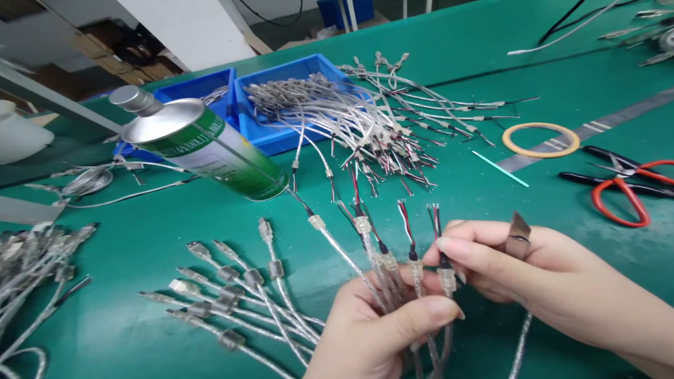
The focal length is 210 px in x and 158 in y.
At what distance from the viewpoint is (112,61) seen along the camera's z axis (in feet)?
6.609

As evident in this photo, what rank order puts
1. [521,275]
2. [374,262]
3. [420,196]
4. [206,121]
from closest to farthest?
[521,275]
[374,262]
[206,121]
[420,196]

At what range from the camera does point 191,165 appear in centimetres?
24.8

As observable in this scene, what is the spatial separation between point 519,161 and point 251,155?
0.370 metres

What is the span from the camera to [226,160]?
0.837ft

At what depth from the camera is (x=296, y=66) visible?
537 millimetres

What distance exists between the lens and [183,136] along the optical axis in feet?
0.693

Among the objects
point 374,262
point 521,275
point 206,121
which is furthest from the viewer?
point 206,121

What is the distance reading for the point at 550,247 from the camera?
4.46 inches

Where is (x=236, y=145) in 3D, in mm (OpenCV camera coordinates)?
(-116, -70, 255)

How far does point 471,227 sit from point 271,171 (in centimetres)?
27.4

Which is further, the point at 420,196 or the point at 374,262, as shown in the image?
the point at 420,196

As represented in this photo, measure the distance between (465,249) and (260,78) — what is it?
67.4cm

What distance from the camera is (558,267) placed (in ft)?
0.361

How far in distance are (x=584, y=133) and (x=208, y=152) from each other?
1.685 feet

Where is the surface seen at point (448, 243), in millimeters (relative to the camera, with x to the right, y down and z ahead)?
(69, 44, 132)

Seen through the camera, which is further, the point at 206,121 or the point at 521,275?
the point at 206,121

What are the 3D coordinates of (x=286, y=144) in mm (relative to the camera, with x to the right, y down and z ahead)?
(-91, -111, 396)

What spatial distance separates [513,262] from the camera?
113mm

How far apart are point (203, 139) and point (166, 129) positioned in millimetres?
29

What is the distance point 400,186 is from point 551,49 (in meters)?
0.587

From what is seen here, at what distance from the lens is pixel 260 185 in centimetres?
32.3
